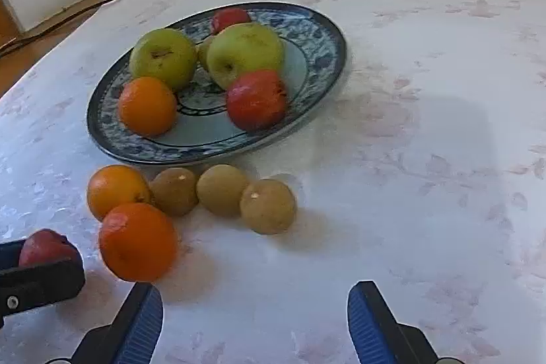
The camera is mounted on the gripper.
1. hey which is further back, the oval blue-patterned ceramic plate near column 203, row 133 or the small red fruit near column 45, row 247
oval blue-patterned ceramic plate
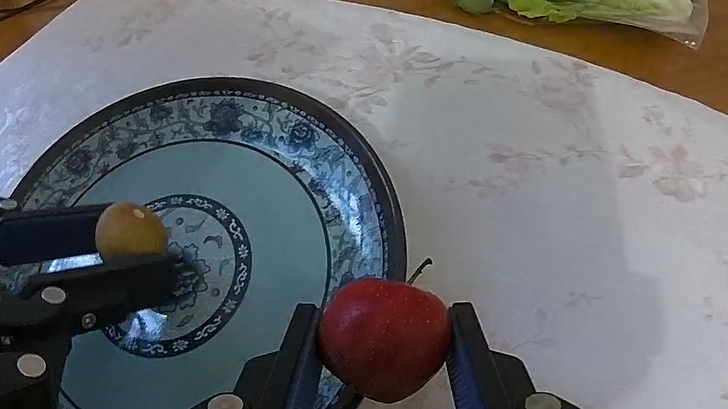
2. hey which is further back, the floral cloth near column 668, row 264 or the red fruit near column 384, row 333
floral cloth
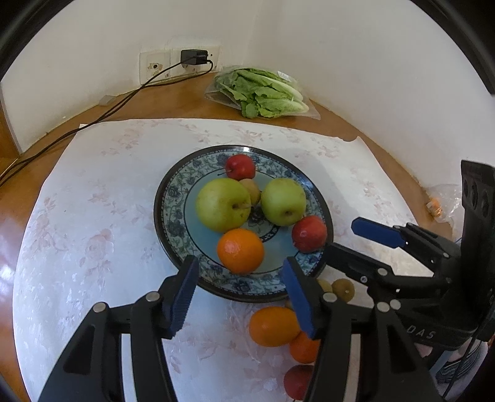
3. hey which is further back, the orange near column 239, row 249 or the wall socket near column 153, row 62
wall socket
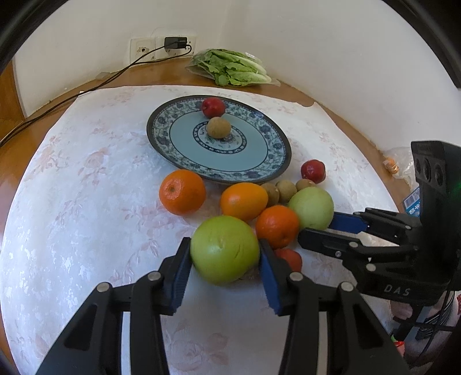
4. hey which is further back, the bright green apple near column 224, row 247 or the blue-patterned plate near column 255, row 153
blue-patterned plate
